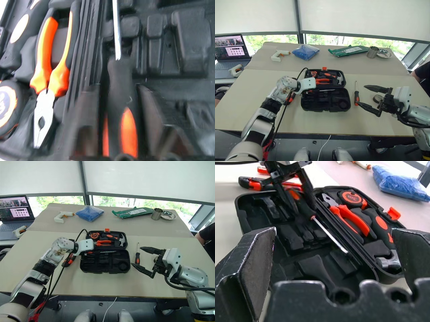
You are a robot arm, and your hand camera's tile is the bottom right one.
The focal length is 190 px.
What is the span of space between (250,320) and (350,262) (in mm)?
228

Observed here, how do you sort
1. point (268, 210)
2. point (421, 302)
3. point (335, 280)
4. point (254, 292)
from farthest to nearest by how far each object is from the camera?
point (268, 210), point (335, 280), point (254, 292), point (421, 302)

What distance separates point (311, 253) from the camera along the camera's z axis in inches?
11.24

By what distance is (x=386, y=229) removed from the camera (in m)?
0.35

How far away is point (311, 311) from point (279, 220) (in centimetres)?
28.8

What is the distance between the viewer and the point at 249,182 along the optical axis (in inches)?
14.61

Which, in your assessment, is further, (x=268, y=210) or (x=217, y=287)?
(x=268, y=210)

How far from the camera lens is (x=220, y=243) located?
269 millimetres

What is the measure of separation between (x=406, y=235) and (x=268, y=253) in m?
0.07

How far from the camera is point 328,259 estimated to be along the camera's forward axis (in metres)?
0.28

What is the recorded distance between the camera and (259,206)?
331 mm

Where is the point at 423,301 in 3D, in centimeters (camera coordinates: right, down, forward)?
(2.4, 1.4, 4.6)

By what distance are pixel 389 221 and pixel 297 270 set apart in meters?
0.23

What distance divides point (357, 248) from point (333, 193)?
0.17 meters

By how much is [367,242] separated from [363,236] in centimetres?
1.7

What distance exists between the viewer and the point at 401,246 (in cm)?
9.1

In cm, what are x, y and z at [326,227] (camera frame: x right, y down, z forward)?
(0.7, -2.4, 32.1)

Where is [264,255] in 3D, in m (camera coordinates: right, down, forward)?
(-0.025, 0.006, 0.082)

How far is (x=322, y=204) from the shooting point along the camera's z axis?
358 millimetres

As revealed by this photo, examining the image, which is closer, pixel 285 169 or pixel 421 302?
pixel 421 302

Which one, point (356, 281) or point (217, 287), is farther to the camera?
point (356, 281)

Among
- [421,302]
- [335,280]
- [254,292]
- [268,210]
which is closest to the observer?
[421,302]

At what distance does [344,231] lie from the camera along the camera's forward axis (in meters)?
0.32
